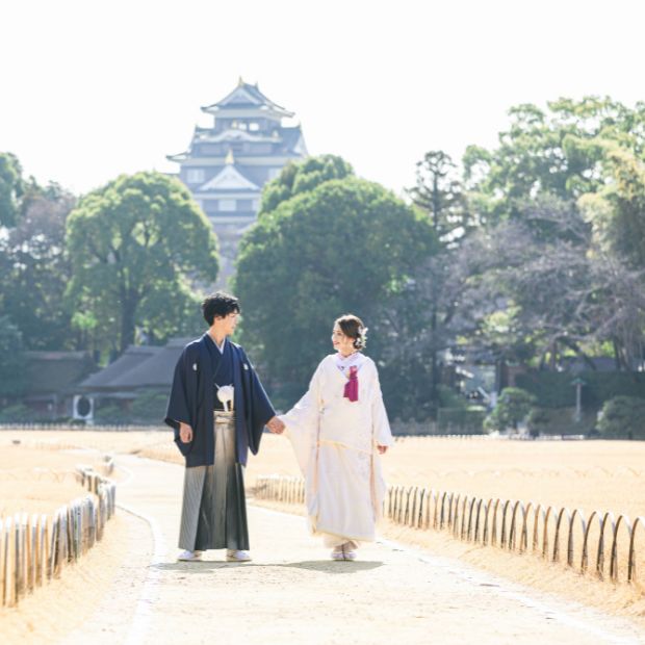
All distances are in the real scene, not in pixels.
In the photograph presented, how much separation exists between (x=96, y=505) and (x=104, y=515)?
1.93 metres

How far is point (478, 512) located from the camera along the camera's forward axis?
15453 millimetres

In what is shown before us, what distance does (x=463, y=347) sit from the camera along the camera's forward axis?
77000mm

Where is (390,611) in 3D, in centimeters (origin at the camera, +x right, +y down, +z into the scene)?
(38, 161, 973)

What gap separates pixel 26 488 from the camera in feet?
84.8

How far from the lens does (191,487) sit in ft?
43.3

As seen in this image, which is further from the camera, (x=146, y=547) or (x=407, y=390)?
(x=407, y=390)

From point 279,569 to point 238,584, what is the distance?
922 millimetres

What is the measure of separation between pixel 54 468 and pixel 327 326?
3645cm

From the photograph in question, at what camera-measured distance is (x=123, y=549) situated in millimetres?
15141

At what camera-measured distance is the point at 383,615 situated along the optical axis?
376 inches

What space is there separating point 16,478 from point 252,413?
18.6 metres

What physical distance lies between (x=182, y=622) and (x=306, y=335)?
212 feet

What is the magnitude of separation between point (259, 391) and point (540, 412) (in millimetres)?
54609

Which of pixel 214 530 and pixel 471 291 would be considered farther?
pixel 471 291

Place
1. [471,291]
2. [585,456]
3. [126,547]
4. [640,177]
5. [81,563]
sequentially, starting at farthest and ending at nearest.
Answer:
[471,291], [640,177], [585,456], [126,547], [81,563]

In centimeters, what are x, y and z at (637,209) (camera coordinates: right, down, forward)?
(1108, -397, 6131)

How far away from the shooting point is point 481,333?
242 feet

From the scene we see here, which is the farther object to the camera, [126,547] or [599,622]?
[126,547]

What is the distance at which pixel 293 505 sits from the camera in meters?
25.4

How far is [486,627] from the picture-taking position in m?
9.14

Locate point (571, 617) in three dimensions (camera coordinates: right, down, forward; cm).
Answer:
(142, 168, 991)

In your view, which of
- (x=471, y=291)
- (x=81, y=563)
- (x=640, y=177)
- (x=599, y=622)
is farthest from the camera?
(x=471, y=291)
